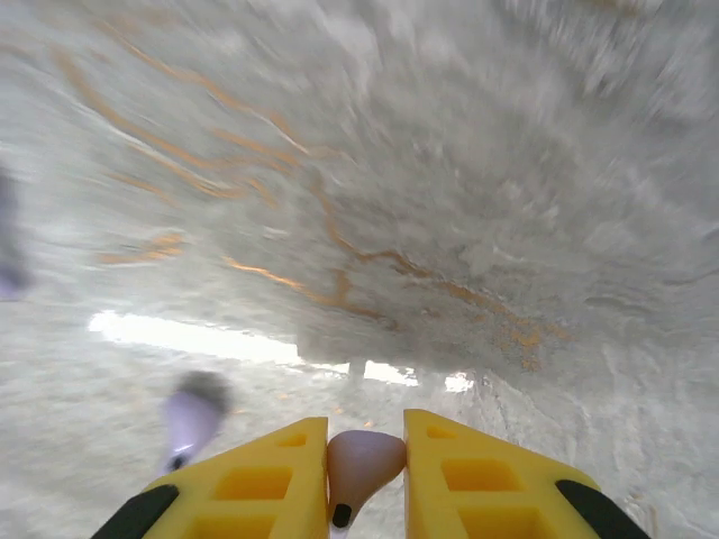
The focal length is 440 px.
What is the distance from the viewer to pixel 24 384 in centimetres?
12.6

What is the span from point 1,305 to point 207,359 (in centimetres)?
5.9

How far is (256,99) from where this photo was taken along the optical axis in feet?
0.34

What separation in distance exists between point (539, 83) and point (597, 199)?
31 millimetres

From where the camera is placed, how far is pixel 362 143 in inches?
4.13

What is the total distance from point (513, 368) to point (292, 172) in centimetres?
7.8

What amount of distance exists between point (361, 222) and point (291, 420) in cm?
6.0

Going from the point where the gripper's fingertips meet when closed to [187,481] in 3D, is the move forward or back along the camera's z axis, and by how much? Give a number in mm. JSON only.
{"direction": "back", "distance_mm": 28}

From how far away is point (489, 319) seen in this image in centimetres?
11.5

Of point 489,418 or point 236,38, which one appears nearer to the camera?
point 236,38

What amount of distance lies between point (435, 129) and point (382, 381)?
0.07 m

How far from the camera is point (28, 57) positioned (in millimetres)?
103

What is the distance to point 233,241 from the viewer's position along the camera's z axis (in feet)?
0.37

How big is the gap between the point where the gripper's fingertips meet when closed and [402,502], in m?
0.05

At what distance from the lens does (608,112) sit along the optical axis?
101 millimetres

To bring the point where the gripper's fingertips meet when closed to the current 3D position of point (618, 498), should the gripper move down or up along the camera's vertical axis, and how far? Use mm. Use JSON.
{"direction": "down", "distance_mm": 31}

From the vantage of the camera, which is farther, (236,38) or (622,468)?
(622,468)

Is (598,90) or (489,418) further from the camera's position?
(489,418)

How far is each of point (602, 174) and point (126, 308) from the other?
127mm

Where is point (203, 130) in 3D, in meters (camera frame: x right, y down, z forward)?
(-0.038, -0.033, 0.106)

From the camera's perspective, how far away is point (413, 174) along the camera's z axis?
10.6 centimetres

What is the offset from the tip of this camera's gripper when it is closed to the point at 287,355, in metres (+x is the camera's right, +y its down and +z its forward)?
(-0.021, -0.012, 0.026)

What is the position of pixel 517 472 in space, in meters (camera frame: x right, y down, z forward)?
(0.024, 0.031, 0.066)

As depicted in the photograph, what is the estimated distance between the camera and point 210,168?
10.8cm

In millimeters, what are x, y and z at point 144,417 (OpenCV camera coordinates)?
(-63, 43, 127)
